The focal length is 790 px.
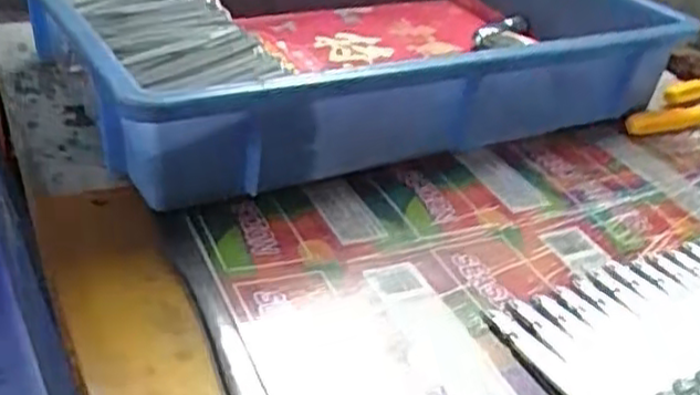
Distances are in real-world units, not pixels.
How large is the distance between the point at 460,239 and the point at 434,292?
4.9cm

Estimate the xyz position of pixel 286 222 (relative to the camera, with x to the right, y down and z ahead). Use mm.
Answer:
(-35, 14, 435)

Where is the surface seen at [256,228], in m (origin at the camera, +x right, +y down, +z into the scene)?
(-0.051, 0.017, 0.431)

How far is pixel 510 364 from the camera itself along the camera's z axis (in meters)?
0.368

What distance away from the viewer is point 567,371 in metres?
0.360

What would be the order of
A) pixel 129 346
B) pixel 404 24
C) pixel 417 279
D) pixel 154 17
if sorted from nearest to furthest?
pixel 129 346, pixel 417 279, pixel 154 17, pixel 404 24

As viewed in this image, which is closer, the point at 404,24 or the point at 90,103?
the point at 90,103

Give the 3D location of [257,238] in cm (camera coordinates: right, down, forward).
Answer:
(-5.0, 2.2, 42.5)

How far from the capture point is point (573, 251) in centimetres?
44.5

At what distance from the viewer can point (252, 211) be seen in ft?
1.441

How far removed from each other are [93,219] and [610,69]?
0.351 m

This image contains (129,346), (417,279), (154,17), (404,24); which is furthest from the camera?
(404,24)

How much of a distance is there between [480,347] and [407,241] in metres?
0.083

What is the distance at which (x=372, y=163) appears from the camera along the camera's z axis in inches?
19.18

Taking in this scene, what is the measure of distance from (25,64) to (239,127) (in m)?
0.255

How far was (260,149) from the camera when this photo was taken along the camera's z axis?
1.439ft

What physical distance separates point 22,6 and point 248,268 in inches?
13.39

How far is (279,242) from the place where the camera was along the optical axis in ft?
1.396

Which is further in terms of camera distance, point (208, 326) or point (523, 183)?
point (523, 183)

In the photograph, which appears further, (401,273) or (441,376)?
(401,273)

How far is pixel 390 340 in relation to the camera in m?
0.366

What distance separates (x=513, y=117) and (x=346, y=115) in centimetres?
13.4

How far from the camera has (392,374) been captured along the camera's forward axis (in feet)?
1.142
